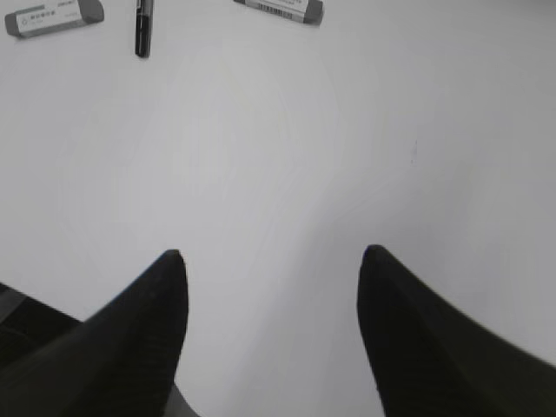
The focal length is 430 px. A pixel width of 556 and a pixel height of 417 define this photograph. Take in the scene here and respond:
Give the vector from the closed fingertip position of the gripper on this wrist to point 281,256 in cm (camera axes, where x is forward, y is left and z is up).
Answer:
(18.0, -0.2, -2.0)

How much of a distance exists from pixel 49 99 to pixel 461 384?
321 millimetres

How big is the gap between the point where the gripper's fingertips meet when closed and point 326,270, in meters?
0.186

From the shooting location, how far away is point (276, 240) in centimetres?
30.2

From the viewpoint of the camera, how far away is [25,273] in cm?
29.9

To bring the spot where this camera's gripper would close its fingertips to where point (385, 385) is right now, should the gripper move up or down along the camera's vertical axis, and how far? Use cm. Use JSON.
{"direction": "down", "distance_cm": 2.0}

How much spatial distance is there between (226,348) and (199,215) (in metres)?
0.095

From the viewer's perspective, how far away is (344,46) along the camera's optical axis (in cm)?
31.0

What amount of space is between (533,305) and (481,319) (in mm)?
38

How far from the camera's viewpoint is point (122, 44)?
1.009 feet

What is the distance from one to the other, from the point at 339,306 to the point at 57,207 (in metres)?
0.209

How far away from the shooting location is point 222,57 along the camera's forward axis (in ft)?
1.011

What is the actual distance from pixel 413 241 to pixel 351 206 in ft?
0.164

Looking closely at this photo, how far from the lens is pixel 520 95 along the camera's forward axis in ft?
1.017

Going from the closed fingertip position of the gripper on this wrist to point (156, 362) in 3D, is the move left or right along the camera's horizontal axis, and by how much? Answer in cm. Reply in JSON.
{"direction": "left", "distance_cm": 2.5}

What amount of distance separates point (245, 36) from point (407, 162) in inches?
5.81

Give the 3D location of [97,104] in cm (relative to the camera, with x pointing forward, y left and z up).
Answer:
(30.5, 12.9, 6.2)

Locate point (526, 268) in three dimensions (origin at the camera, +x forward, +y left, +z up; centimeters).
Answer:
(30.3, -17.4, -5.4)

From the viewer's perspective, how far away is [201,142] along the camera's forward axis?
0.999 feet

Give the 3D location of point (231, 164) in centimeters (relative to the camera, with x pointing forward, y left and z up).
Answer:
(30.4, 3.4, 2.0)

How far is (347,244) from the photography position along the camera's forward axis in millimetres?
302

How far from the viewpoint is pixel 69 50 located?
0.306 m
